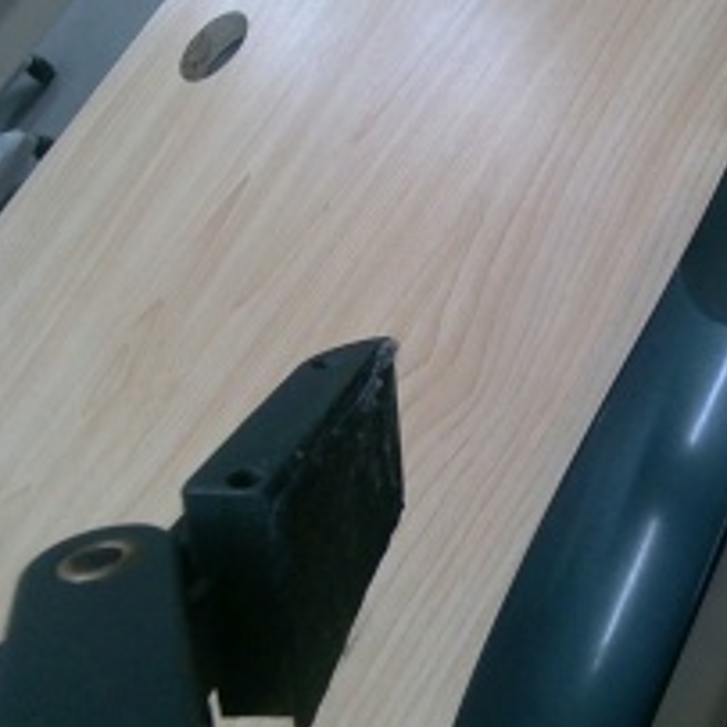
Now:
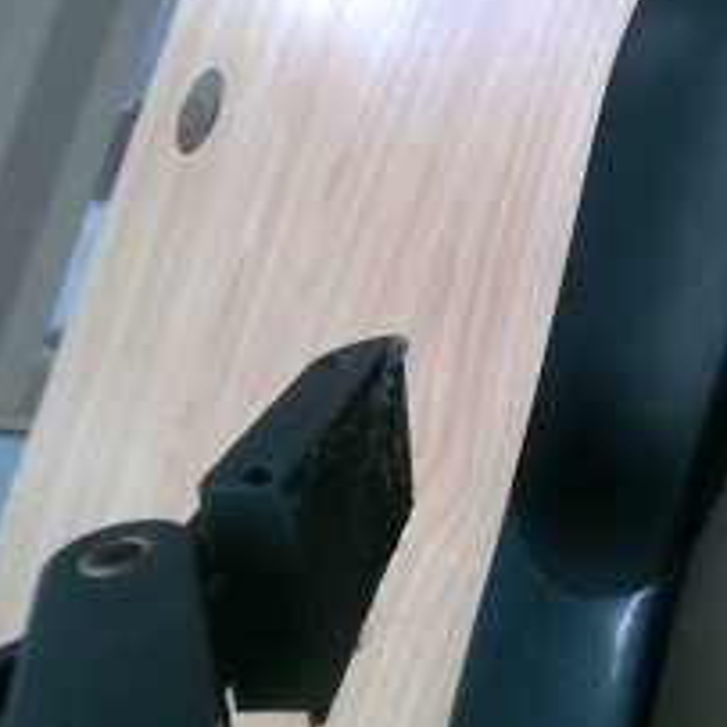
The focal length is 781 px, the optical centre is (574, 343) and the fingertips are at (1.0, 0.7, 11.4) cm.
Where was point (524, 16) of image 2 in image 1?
[583, 28]
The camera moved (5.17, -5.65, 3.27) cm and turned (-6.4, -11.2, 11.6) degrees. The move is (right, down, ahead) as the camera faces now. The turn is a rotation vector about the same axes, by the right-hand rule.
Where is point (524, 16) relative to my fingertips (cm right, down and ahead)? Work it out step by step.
Match in image 1: (583, 28)
Lens distortion: small
Without the rotation = (583, 28) rotated by (6.4, 11.2, -11.6) degrees = (664, -95)
Disparity in x = 664 - 524 = 140 px
Pixels from centre = 664 - 574 = 90 px
Depth = (focal length * move right - pixels from centre * move ahead) / disparity = (781 * 5.17 - 90 * 3.27) / 140 = (4037.77 - 294.3) / 140 = 3743.47 / 140 = 26.7 cm
Right of the camera = (x - centre x) * depth / focal length = (524 - 574) * 26.7 / 781 = -1.7 cm
Down from the camera = (y - centre y) * depth / focal length = (16 - 343) * 26.7 / 781 = -11.2 cm
Offset = (right, down, depth) - fingertips = (-1.7, -11.2, 26.7) - (1.0, 0.7, 11.4) = (-2.7, -11.9, 15.3) cm
Between the fingers? no
